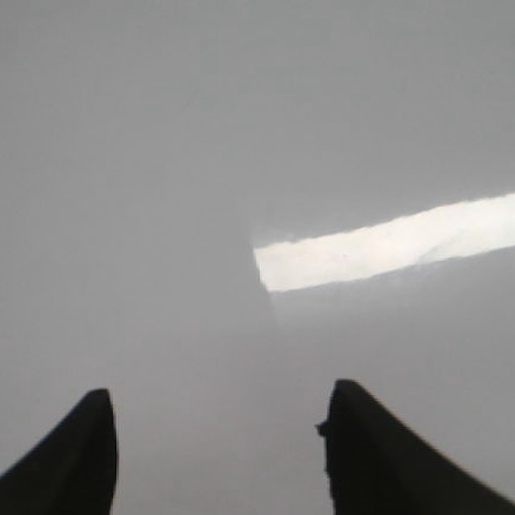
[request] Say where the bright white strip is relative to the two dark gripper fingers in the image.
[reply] above them
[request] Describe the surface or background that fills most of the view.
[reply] a plain, smooth grey surface
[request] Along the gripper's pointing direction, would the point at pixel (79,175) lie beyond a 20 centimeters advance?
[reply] yes
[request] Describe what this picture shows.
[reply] Two dark gripper fingertips at the bottom edge in front of a plain grey surface with a bright white strip running in from the right.
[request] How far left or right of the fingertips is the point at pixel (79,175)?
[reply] left: 8.5 centimeters
